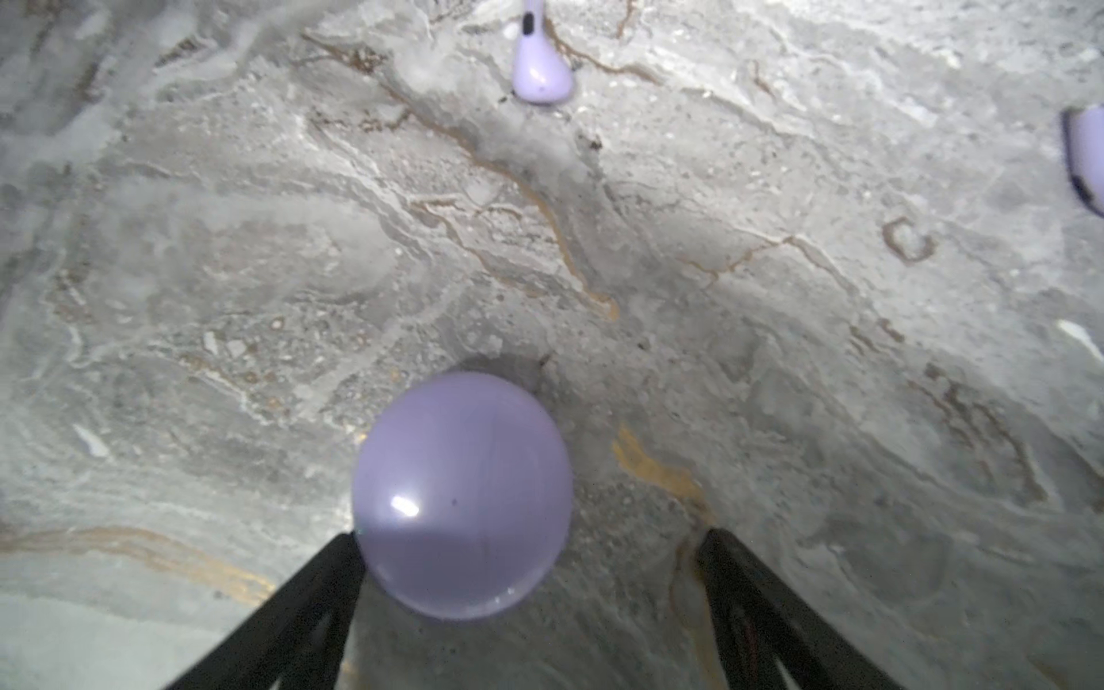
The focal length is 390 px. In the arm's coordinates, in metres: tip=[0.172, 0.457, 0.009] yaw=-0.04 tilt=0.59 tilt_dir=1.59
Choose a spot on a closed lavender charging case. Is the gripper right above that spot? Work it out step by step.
Closed lavender charging case: pixel (463, 496)
Going straight down, the gripper lands at: (527, 554)
Error right in the image: about -0.013 m
Error up in the image: about 0.018 m
Image right, in the arm's axes = (cos(yaw), sin(yaw)) = (cos(-0.04), sin(-0.04)) = (0.999, -0.040)
Image up, in the arm's axes = (-sin(yaw), cos(yaw)) = (0.040, 0.999)
Move = error right * image right + error up * image up = -0.013 * (0.999, -0.040) + 0.018 * (0.040, 0.999) = (-0.012, 0.019) m
New position = tip + move = (0.172, 0.457) + (-0.012, 0.019) = (0.160, 0.476) m
Length of the move = sqrt((-0.012)^2 + 0.019^2) = 0.022 m
Lined up (within 0.02 m)? 0.022 >= 0.02, so no
